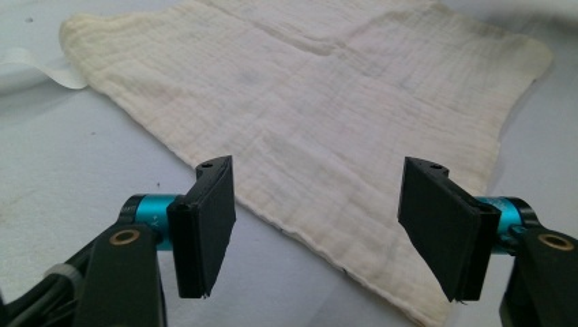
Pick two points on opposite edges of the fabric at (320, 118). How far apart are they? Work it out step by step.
Actual span ≈ 32.9 cm
Edge pixels: (73, 17), (485, 185)
Apparent span = √((485 - 73)² + (185 - 17)²) = 445 px
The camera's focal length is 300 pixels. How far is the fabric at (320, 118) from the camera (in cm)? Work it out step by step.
Distance from the camera = focal length × actual span / apparent span = 300 × 32.9 / 445 = 22.2 cm
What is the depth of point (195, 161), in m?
0.17
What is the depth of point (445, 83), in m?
0.23
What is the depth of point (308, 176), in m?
0.17
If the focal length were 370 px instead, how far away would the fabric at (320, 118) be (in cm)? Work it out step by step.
Distance from the camera = focal length × actual span / apparent span = 370 × 32.9 / 445 = 27.4 cm
